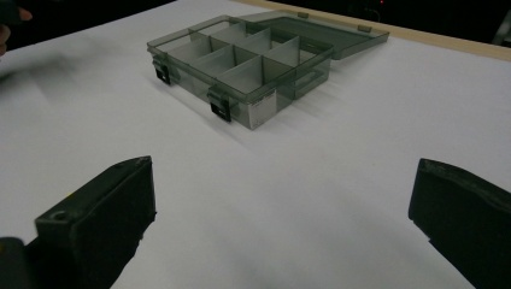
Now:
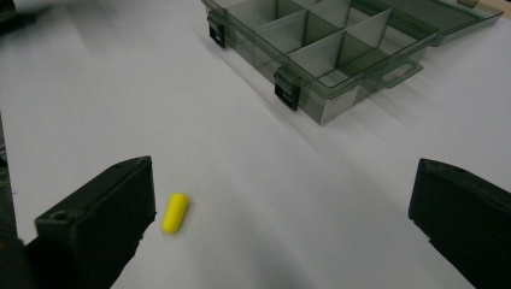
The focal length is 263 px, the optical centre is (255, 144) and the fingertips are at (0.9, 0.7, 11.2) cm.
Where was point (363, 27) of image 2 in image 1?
[278, 51]
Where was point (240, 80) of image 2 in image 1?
[184, 107]
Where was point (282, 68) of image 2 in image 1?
[212, 87]
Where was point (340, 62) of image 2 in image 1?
[266, 80]
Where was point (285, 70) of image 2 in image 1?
[214, 89]
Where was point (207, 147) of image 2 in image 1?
[156, 162]
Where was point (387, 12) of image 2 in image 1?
[296, 39]
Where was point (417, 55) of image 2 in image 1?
[323, 67]
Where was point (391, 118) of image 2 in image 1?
[309, 116]
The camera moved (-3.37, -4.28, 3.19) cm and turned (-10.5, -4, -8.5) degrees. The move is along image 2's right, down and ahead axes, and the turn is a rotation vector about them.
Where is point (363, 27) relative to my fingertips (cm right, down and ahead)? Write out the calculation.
Same point in image 1: (278, 51)
Lens distortion: small
Without the rotation = (278, 51) rotated by (10.5, 4, 8.5) degrees = (318, -2)
Parallax in x = 318 - 363 = -45 px
Pixels from centre = 318 - 255 = 63 px
Depth = (focal length · move right - pixels from centre · move ahead) / parallax = (263 · (-3.37) - 63 · 3.19) / (-45) = (-886.31 - 200.97) / (-45) = -1087.28 / (-45) = 24.2 cm
Right of the camera ≈ 10.1 cm
Down from the camera ≈ -10.9 cm
From the fingertips = (right, down, depth) - fingertips = (10.1, -10.9, 24.2) - (0.9, 0.7, 11.2) = (9.2, -11.6, 13.0) cm
Between the fingers? no
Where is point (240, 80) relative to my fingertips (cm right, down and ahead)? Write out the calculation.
Same point in image 1: (184, 107)
Lens distortion: small
Without the rotation = (184, 107) rotated by (10.5, 4, 8.5) degrees = (211, 48)
Parallax in y = 48 - 80 = -32 px
Pixels from centre = 48 - 144 = -96 px
Depth = (focal length · move down - pixels from centre · move ahead) / parallax = (263 · (-4.28) - (-96) · 3.19) / (-32) = (-1125.64 - (-306.24)) / (-32) = -819.4 / (-32) = 25.6 cm
Right of the camera = (x - centre x) · depth / focal length = (240 - 255) · 25.6 / 263 = -1.5 cm
Down from the camera = (y - centre y) · depth / focal length = (80 - 144) · 25.6 / 263 = -6.2 cm
From the fingertips = (right, down, depth) - fingertips = (-1.5, -6.2, 25.6) - (0.9, 0.7, 11.2) = (-2.4, -6.9, 14.4) cm
Between the fingers? no
